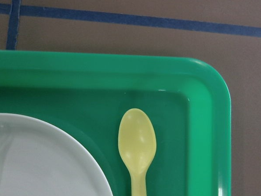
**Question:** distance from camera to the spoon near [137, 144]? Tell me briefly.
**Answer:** About 7.1 inches.

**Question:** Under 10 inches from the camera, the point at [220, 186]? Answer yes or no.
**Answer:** yes

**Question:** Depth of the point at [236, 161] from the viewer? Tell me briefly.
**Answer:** Looks like 7.8 inches.

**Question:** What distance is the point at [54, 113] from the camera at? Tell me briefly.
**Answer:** Maybe 7.4 inches.

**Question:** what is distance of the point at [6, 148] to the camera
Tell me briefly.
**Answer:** Depth: 6.9 inches.

